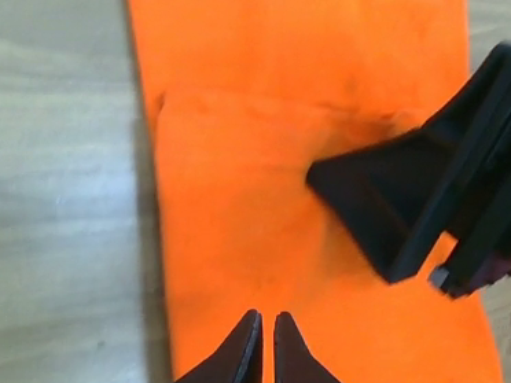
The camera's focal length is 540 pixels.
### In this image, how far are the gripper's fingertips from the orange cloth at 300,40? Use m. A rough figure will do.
Approximately 0.18 m.

